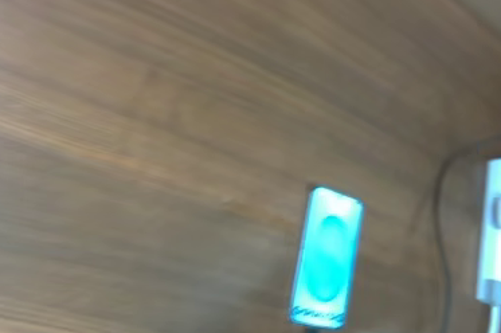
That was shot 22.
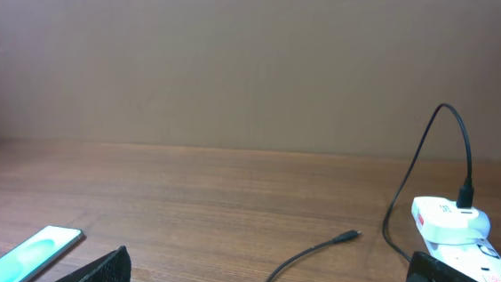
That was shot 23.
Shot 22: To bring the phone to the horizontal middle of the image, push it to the left.
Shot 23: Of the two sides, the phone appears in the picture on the left.
